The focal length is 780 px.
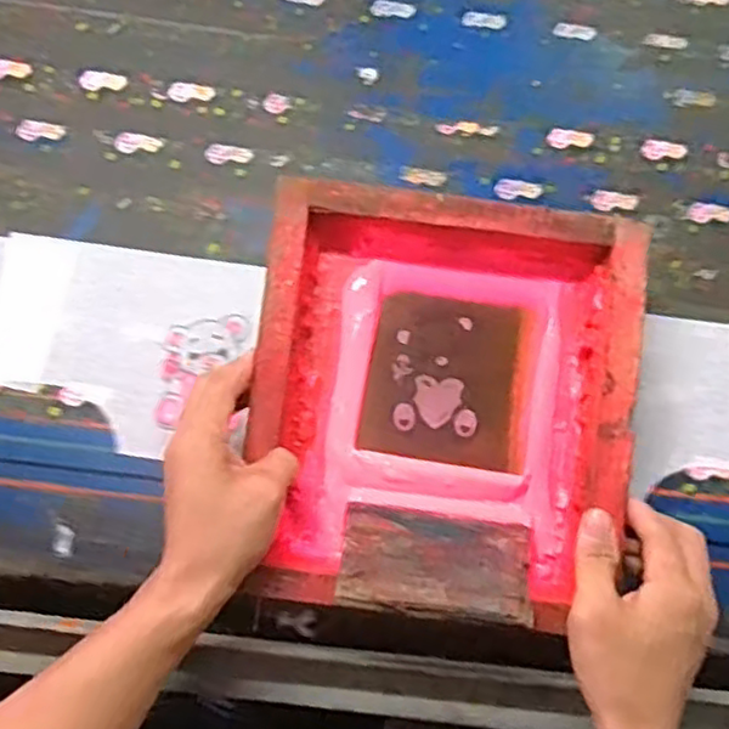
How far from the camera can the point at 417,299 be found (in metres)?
0.533

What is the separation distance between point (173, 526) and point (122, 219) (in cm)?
26.5

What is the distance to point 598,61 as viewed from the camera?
644mm

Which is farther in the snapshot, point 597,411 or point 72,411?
point 72,411

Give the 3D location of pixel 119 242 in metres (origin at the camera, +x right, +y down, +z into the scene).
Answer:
(-0.185, -0.092, 0.587)

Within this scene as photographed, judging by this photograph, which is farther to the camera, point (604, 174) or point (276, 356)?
point (604, 174)

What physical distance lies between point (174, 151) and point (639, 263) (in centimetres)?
35.9

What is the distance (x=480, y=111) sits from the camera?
0.632 meters

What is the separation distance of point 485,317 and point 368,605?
20.6 cm

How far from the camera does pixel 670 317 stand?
57.7 centimetres

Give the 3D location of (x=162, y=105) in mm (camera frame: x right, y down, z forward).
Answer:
(-161, -207, 620)

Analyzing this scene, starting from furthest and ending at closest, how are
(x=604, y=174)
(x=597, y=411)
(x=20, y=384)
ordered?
(x=604, y=174) → (x=20, y=384) → (x=597, y=411)

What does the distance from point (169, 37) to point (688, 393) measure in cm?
49.3

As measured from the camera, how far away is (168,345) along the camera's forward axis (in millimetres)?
569

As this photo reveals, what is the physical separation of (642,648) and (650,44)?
490 millimetres

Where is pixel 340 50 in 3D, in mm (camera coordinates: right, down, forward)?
(-20, -259, 642)

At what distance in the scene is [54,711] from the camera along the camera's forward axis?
39.3 cm

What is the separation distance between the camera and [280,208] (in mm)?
496

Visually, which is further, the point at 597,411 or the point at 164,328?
the point at 164,328

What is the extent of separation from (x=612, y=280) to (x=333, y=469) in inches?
8.62

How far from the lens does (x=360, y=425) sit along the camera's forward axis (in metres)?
0.525

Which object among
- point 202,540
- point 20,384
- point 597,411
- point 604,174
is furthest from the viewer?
point 604,174

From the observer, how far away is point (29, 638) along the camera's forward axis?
540mm
